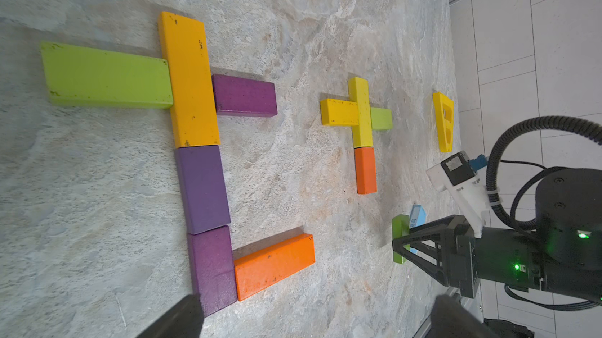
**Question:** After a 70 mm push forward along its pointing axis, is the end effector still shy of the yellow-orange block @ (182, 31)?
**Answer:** Yep.

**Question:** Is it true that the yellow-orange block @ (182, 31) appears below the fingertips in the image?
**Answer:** Nope.

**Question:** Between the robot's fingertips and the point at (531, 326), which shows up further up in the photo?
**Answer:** In the photo, the robot's fingertips appear further up.

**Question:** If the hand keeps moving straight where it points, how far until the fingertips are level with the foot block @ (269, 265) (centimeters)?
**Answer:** Around 9.2 cm to go.

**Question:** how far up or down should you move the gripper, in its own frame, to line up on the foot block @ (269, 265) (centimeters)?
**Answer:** Go 8.3 cm down.

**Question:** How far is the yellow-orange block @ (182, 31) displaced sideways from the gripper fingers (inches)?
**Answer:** Best guess: 3.9 in to the left.

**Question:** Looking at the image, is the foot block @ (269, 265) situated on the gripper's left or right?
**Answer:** That's left.

